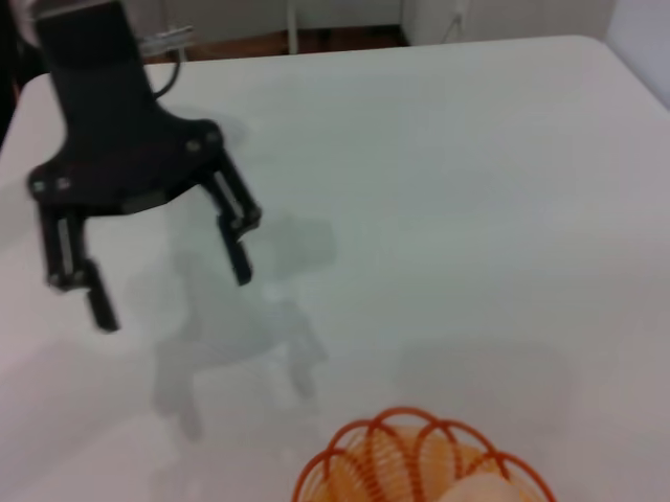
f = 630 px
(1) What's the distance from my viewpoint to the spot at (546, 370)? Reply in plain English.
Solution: Roughly 402 millimeters from the viewpoint.
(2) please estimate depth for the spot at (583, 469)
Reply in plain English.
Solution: Looks like 357 millimeters.
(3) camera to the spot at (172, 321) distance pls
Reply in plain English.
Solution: 418 millimeters, roughly.
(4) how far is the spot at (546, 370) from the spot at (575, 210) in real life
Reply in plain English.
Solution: They're about 163 millimeters apart.
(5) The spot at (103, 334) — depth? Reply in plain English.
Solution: 409 millimeters.
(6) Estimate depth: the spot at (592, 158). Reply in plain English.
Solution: About 559 millimeters.
